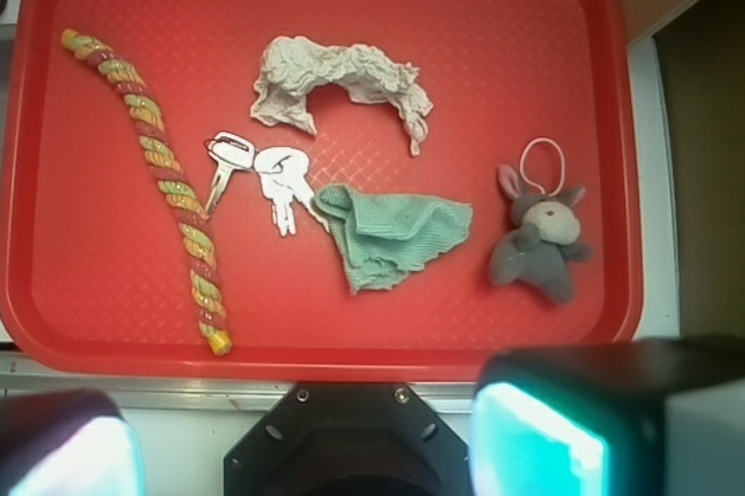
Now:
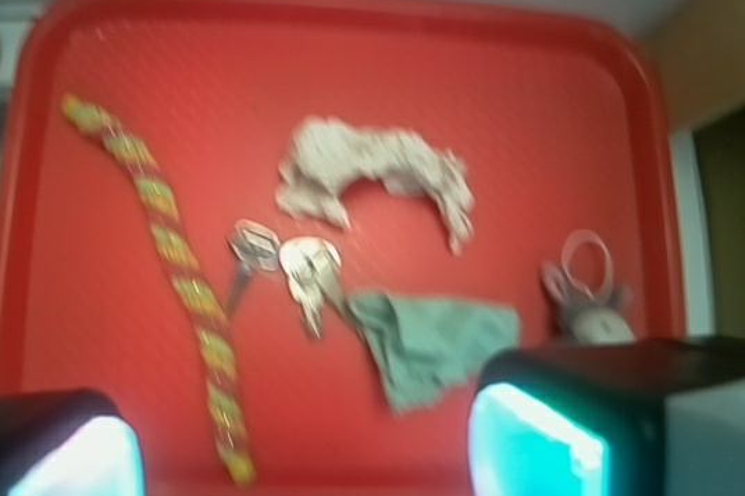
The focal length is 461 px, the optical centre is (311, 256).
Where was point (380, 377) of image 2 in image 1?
[342, 261]
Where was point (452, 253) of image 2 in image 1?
[411, 153]
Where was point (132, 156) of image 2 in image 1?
[123, 78]
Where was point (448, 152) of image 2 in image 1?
[408, 64]
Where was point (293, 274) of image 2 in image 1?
[265, 174]
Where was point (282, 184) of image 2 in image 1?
[256, 97]
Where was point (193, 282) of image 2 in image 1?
[177, 184]
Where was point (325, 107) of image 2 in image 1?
[295, 29]
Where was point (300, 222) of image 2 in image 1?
[272, 130]
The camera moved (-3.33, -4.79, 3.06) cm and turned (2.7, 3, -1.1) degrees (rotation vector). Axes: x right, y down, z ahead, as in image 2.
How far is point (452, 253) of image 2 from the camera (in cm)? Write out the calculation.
Same point in image 1: (411, 153)
Lens distortion: small
With the camera's turn undone = (411, 153) rotated by (-2.7, -3, 1.1) degrees = (387, 178)
Shift in y = 178 - 253 = -75 px
Pixels from centre = 178 - 256 = -78 px
Depth = (focal length * move down - pixels from centre * move ahead) / shift = (461 * (-4.79) - (-78) * 3.06) / (-75) = (-2208.19 - (-238.68)) / (-75) = -1969.51 / (-75) = 26.3 cm
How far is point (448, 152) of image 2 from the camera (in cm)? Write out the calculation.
Same point in image 1: (408, 64)
Lens distortion: small
With the camera's turn undone = (408, 64) rotated by (-2.7, -3, 1.1) degrees = (385, 92)
Shift in x = 385 - 448 = -63 px
Pixels from centre = 385 - 311 = 74 px
Depth = (focal length * move right - pixels from centre * move ahead) / shift = (461 * (-3.33) - 74 * 3.06) / (-63) = (-1535.13 - 226.44) / (-63) = -1761.57 / (-63) = 28.0 cm
